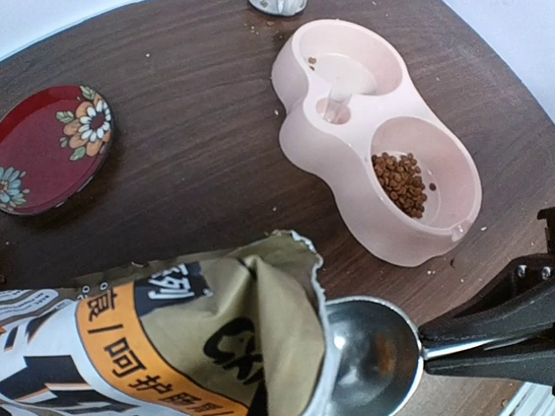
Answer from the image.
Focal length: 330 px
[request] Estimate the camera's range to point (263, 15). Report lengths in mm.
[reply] Point (263, 15) lies at roughly 421 millimeters from the camera.
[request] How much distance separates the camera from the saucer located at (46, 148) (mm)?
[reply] Looking through the camera, the saucer located at (46, 148) is about 283 millimeters away.
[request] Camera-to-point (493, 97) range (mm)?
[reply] Point (493, 97) sits 449 millimeters from the camera.
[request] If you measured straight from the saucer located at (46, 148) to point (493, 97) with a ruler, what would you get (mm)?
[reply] The saucer located at (46, 148) and point (493, 97) are 628 millimeters apart.
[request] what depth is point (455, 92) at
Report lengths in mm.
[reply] From the lens, point (455, 92) is about 429 millimeters away.
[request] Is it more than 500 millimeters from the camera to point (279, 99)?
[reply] No
